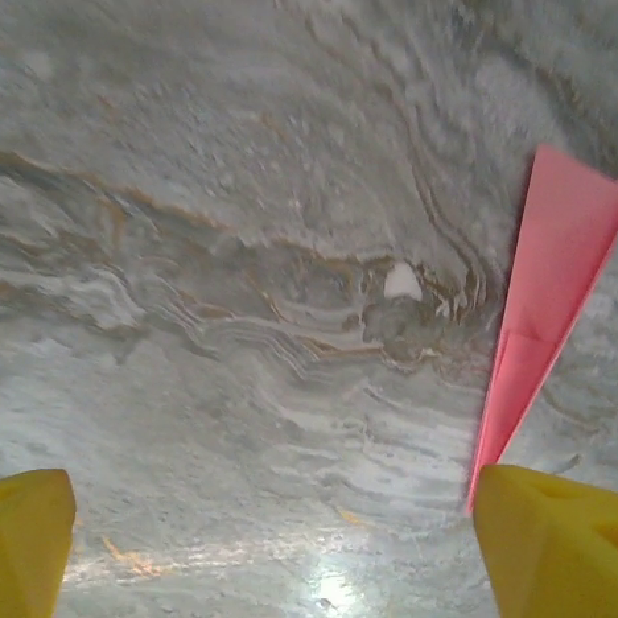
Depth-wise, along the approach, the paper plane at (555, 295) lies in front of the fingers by 190 millimeters.
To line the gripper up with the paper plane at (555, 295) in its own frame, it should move 156 millimeters to the right and 47 millimeters down.
